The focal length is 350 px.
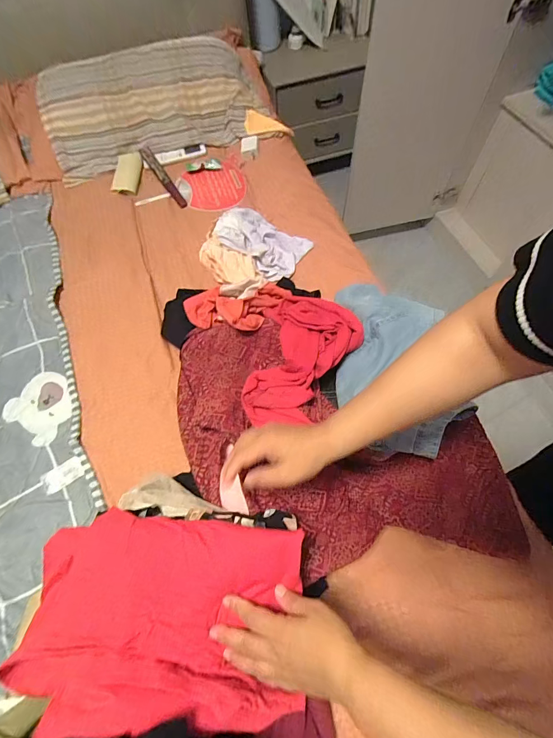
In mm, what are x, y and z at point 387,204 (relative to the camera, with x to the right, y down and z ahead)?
(473, -705, 1484)

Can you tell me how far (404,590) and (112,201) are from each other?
47.57 inches

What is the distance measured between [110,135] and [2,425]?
946 mm

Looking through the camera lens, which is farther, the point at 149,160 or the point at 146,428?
the point at 149,160

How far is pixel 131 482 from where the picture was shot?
2.084 ft

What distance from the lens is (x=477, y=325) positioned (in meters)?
0.331

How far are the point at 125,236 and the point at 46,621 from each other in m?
0.879

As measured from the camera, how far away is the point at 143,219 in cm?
99.1

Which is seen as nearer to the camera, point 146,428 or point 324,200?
point 146,428

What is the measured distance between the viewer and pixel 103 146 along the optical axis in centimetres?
110.8

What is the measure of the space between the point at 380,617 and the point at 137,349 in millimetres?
685

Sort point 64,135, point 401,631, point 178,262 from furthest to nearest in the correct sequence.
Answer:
point 64,135, point 178,262, point 401,631

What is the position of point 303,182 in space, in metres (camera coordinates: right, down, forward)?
(0.078, -0.535, 0.997)

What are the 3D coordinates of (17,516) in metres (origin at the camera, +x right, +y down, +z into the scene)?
(-0.461, 0.263, 0.617)

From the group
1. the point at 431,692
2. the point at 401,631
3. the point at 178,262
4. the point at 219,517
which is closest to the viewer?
the point at 431,692

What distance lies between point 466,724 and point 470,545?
1.052 feet

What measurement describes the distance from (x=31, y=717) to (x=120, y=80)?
1549mm

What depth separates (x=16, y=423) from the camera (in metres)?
0.714

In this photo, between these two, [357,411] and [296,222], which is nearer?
[357,411]

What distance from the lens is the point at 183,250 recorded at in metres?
0.940

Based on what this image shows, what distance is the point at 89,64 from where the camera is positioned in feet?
3.886

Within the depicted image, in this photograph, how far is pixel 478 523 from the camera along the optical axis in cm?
53.8

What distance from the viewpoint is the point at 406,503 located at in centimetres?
54.3
